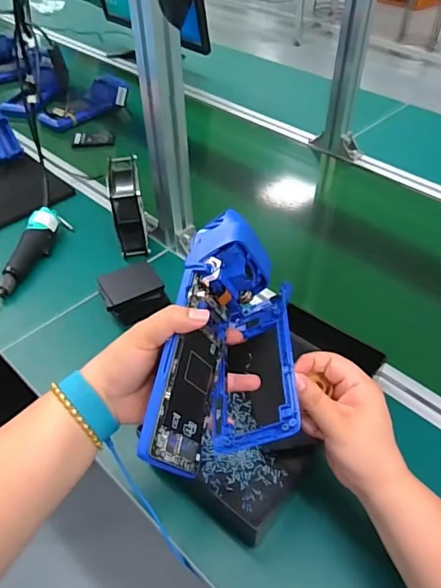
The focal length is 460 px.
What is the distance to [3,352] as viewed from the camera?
616mm

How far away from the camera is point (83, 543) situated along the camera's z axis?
98.5cm

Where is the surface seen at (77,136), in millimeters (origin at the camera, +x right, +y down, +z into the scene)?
(-311, -339, 1048)

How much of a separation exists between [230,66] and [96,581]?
4.483 feet

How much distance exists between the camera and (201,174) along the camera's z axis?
54.16 inches

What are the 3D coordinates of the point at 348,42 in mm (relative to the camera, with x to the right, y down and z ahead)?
(228, -438, 844)

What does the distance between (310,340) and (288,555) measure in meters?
0.253

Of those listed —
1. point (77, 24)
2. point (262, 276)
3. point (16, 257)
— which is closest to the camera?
point (262, 276)

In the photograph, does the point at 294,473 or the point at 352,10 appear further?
the point at 352,10

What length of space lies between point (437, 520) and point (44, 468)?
0.990 ft

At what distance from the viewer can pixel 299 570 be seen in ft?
1.385

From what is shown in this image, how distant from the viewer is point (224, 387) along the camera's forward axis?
0.422 meters

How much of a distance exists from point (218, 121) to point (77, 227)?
26.51 inches

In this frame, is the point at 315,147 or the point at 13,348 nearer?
the point at 13,348

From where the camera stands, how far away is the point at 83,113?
111.2cm

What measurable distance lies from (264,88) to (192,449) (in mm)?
1257

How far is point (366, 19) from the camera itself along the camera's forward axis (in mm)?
816

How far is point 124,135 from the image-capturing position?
1056mm

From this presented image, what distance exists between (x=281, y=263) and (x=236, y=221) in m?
0.825

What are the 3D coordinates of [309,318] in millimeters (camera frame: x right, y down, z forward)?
(114, 34, 584)

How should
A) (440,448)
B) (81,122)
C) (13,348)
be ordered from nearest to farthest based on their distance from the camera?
(440,448) < (13,348) < (81,122)

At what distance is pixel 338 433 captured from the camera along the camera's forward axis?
1.232 ft
